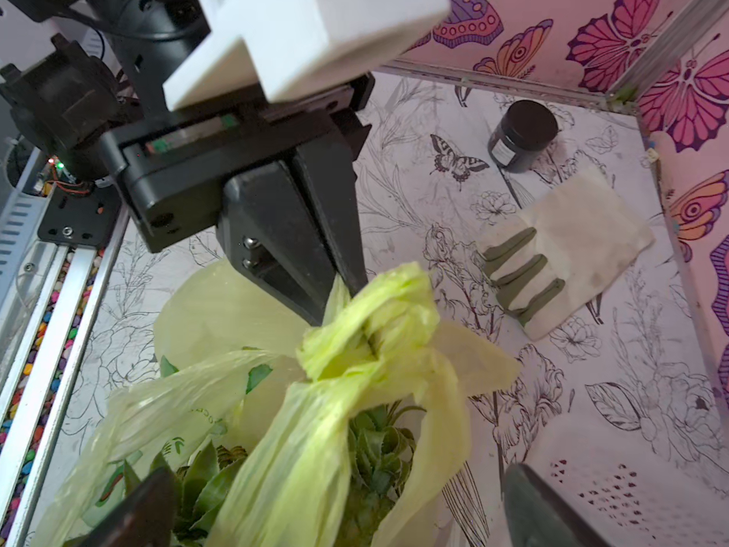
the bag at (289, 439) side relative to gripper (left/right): left
